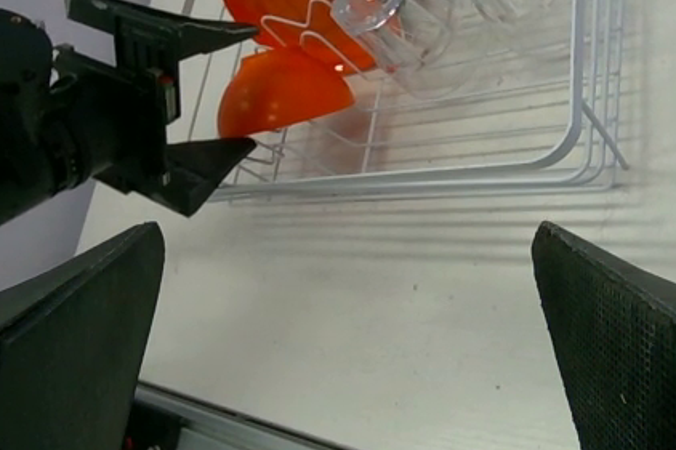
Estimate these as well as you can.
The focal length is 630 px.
**Question:** If the image were rotated a full 360 degrees, which side would the dish rack near (531, 128) be on, left or right?
**Answer:** right

**Question:** After mirroring the image left-to-right, is the dish rack near (531, 128) on the left or right side?
**Answer:** left

